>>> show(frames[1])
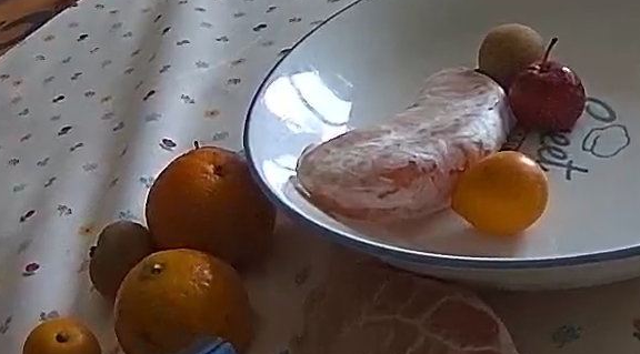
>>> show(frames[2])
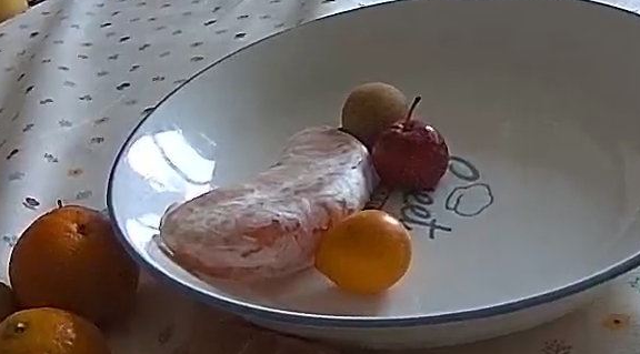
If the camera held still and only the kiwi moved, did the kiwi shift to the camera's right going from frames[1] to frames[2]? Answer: no
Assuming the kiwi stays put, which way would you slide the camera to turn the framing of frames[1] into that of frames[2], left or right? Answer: right
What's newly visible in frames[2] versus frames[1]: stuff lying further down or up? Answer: up
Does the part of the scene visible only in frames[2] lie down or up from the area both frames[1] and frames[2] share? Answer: up
